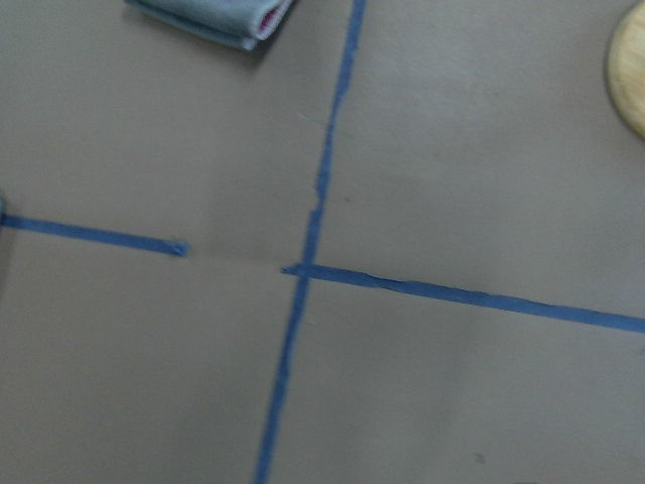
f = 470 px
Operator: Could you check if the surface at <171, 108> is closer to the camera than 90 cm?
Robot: Yep
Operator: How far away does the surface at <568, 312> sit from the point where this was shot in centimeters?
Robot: 33.1 cm
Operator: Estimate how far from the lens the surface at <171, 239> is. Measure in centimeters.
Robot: 35.5 cm
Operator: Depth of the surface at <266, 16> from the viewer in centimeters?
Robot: 35.7 cm
